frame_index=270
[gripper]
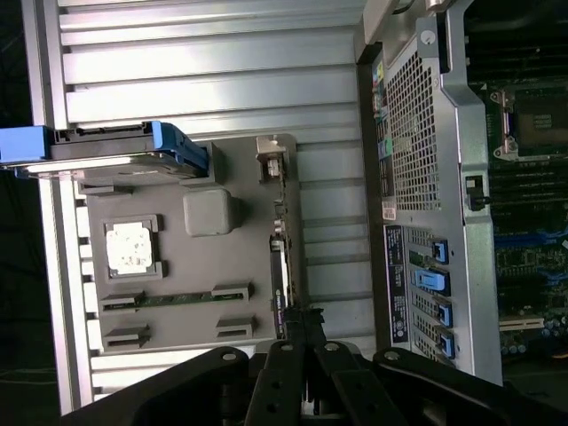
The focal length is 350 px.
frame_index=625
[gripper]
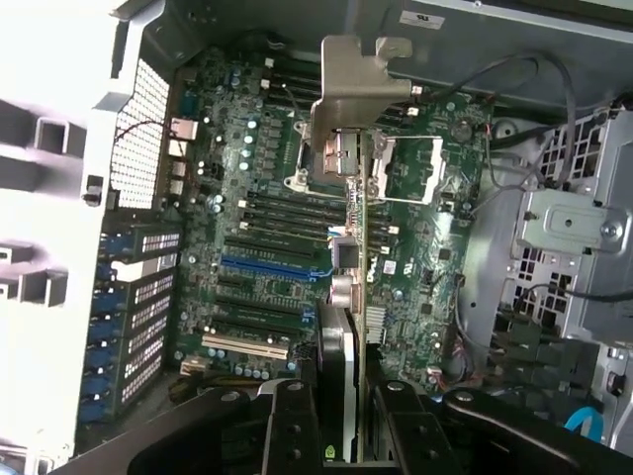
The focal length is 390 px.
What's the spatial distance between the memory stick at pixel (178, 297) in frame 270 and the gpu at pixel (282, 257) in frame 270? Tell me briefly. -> Best guess: 13.0 cm.
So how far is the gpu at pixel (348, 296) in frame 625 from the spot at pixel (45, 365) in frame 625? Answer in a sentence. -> I'd say 41.8 cm.
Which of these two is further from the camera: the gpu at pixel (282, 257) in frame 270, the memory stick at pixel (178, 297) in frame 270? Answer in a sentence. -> The memory stick is the farther one.
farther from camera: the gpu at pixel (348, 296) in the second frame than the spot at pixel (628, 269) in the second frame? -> No.
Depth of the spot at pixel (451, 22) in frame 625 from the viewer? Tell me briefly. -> 27.2 cm.
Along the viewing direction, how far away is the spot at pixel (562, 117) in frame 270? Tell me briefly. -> Maybe 34.3 cm.
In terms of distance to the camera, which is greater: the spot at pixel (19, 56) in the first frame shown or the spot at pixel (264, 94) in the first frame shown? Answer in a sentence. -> The spot at pixel (19, 56) in the first frame shown is deeper.
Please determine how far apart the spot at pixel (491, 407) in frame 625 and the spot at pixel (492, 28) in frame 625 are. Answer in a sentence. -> It comes to 26.4 cm.
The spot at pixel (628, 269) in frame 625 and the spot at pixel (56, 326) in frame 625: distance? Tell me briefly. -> Roughly 55.3 cm.
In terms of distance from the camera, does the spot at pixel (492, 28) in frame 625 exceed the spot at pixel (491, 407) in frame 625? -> Yes.
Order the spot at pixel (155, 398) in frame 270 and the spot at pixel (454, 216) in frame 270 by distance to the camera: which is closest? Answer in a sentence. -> That would be the spot at pixel (155, 398) in frame 270.
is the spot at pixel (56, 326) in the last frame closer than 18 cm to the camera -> No.
